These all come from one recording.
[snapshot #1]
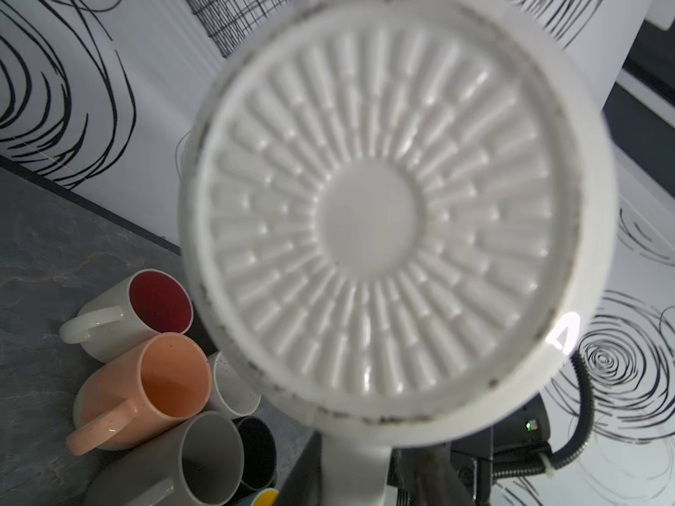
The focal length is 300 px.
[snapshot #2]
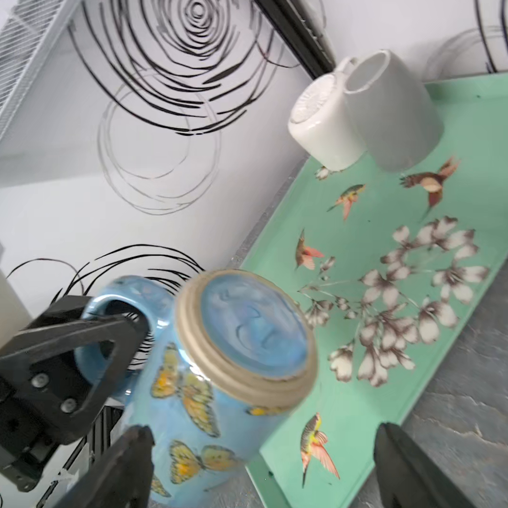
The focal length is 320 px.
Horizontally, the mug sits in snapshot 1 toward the left.
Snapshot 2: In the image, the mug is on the right.
